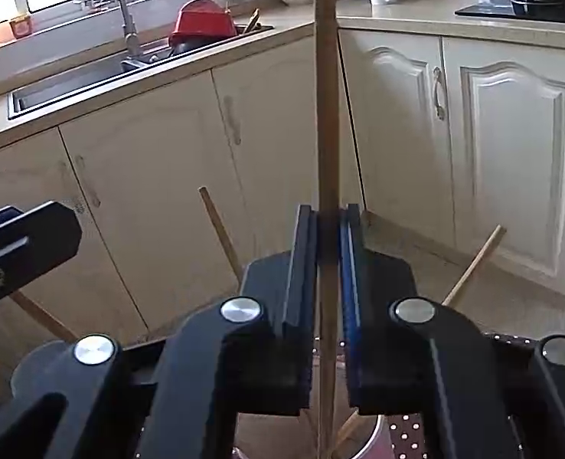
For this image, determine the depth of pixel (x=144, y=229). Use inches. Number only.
48.8
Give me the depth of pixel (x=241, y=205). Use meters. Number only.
1.381
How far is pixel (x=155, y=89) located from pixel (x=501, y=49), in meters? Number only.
0.830
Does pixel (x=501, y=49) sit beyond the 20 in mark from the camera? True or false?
true
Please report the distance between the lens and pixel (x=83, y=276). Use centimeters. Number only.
119.3
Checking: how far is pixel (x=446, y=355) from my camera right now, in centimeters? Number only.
7.3
